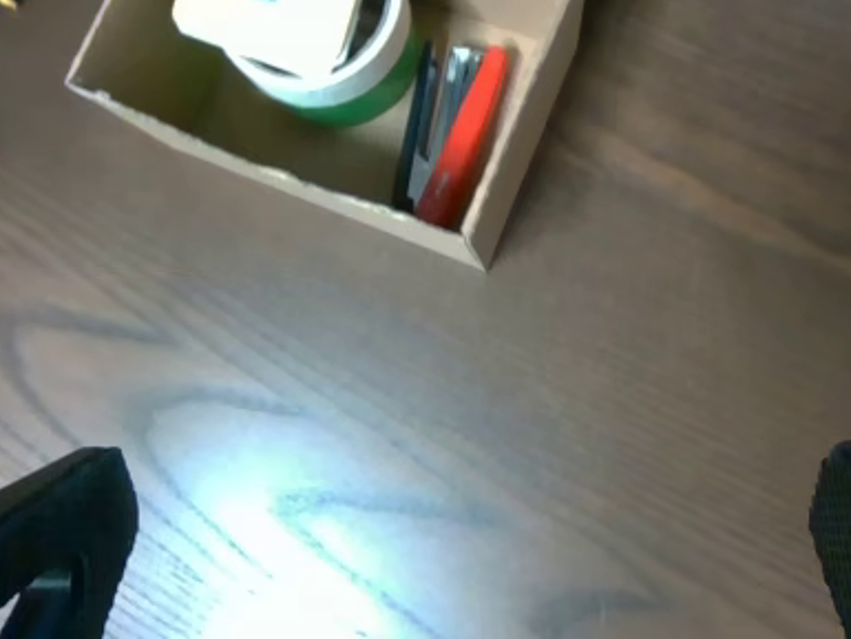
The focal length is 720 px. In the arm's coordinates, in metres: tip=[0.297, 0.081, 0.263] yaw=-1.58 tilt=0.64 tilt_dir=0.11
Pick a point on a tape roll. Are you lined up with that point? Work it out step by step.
Tape roll: at (339, 98)
Spot straight below the gripper: (517, 420)
Error right in the image ≈ -0.082 m
Error up in the image ≈ 0.148 m
Image right, in the arm's axes = (cos(yaw), sin(yaw)) = (cos(-1.58), sin(-1.58)) = (-0.009, -1.000)
Image up, in the arm's axes = (-sin(yaw), cos(yaw)) = (1.000, -0.009)
Move = error right × image right + error up × image up = -0.082 × (-0.009, -1.000) + 0.148 × (1.000, -0.009) = (0.149, 0.081) m
Goal = tip + move = (0.297, 0.081) + (0.149, 0.081) = (0.446, 0.162) m
Length of the move = √(0.149² + 0.081²) = 0.170 m
Lined up (within 0.02 m)? 0.170 ≥ 0.02, so no
